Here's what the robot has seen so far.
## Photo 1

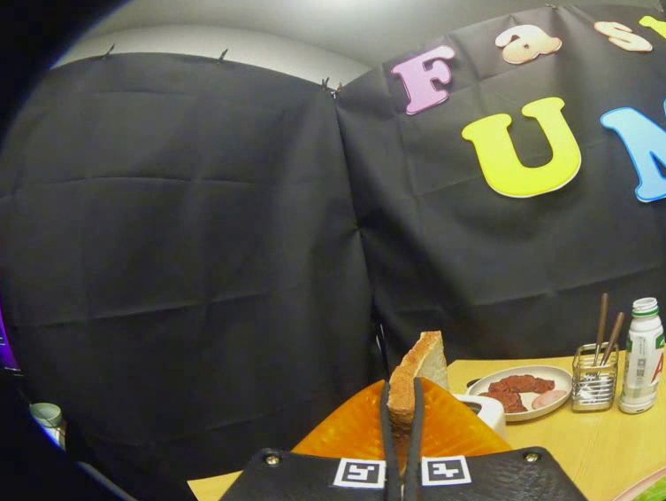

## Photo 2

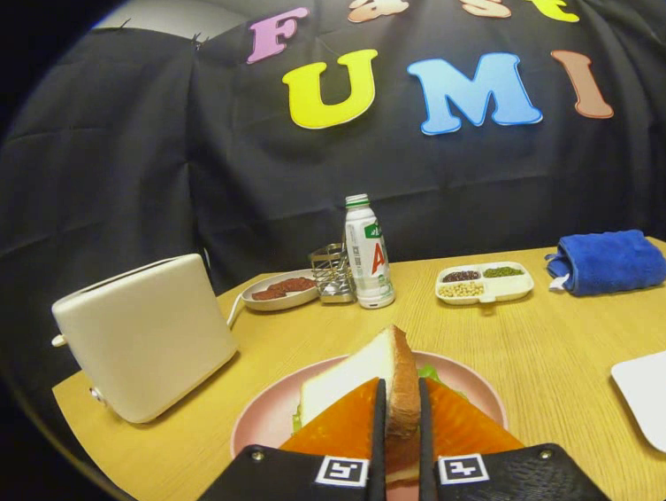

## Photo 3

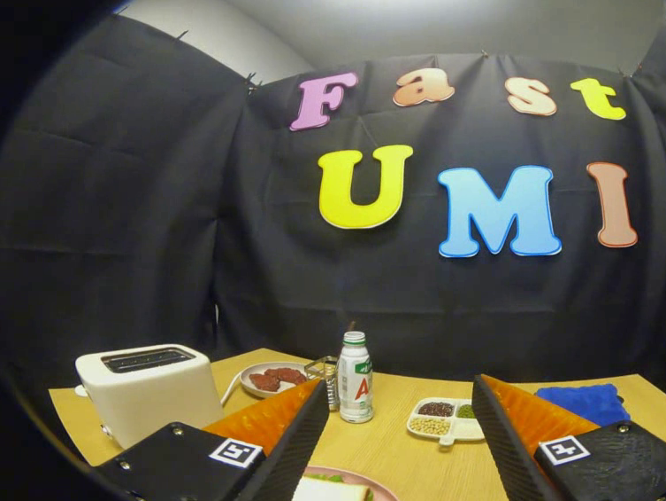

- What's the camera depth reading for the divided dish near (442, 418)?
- Maybe 37.9 centimetres.
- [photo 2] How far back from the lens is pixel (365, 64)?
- 65.5 centimetres, roughly.
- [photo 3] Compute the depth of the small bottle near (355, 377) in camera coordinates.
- About 41.6 centimetres from the camera.
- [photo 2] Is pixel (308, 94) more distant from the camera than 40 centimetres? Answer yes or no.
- Yes
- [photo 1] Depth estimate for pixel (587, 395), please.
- Close to 22.5 centimetres.
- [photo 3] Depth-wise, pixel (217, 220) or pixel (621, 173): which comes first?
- Pixel (621, 173) is in front.
